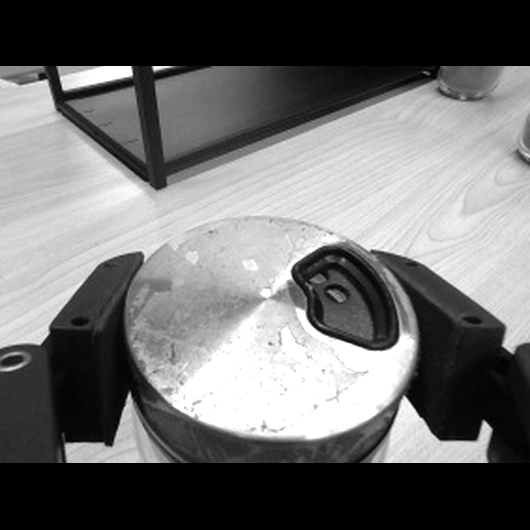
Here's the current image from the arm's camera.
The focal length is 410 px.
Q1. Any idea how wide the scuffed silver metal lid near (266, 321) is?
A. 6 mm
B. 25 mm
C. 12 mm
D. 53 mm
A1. D

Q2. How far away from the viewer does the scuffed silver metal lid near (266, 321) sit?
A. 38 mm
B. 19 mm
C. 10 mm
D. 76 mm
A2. D

